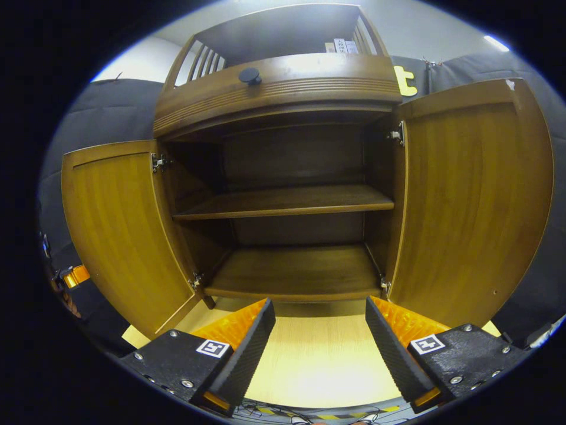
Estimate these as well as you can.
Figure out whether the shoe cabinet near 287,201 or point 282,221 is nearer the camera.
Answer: The shoe cabinet near 287,201.
